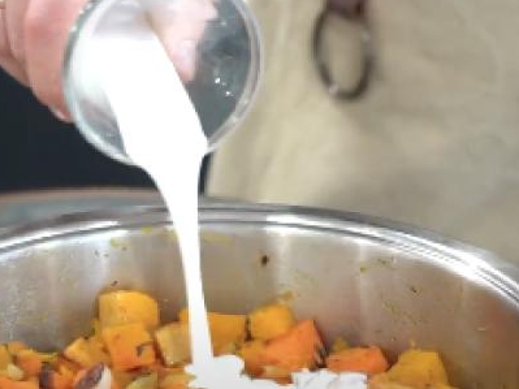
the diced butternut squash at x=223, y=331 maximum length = 1.0 in
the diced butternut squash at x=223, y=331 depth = 25.8 in
